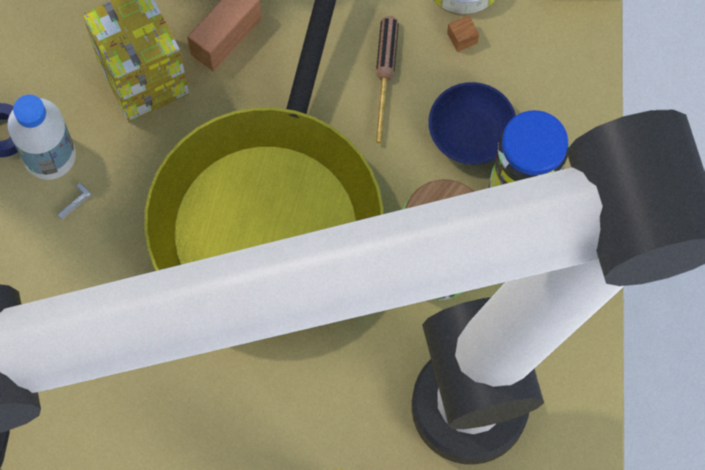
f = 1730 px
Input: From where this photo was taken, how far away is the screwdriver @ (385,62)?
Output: 182 cm
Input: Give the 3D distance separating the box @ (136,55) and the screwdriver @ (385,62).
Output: 27 cm
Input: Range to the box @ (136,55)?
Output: 171 cm
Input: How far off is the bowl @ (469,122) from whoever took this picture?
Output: 181 cm
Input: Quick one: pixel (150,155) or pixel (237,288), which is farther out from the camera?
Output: Pixel (150,155)
